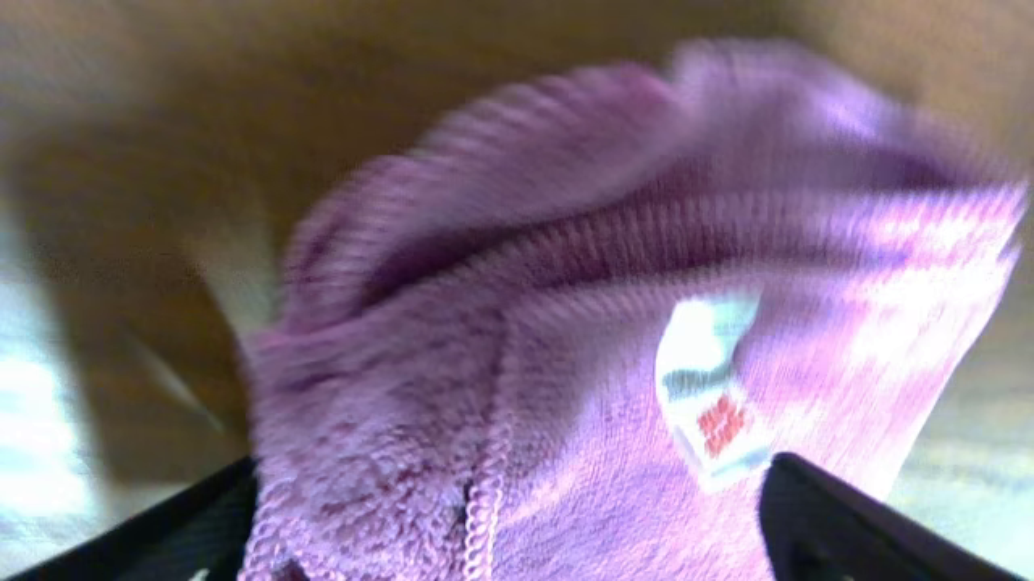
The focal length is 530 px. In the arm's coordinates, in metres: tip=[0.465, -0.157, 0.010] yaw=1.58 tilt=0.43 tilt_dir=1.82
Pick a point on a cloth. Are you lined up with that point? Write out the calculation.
Cloth: pixel (626, 191)
Going straight down, the gripper lands at: (487, 433)
Error right in the picture: about 0.029 m
Error up in the picture: about 0.047 m
Picture right, in the arm's axes = (cos(yaw), sin(yaw)) = (cos(1.58), sin(1.58)) = (-0.009, 1.000)
Picture up, in the arm's axes = (-sin(yaw), cos(yaw)) = (-1.000, -0.009)
Move = error right * picture right + error up * picture up = 0.029 * (-0.009, 1.000) + 0.047 * (-1.000, -0.009) = (-0.047, 0.029) m
Goal = tip + move = (0.465, -0.157) + (-0.047, 0.029) = (0.418, -0.128) m
Distance to move = sqrt((-0.047)^2 + 0.029^2) = 0.055 m
Lined up (within 0.02 m)? 0.055 >= 0.02, so no
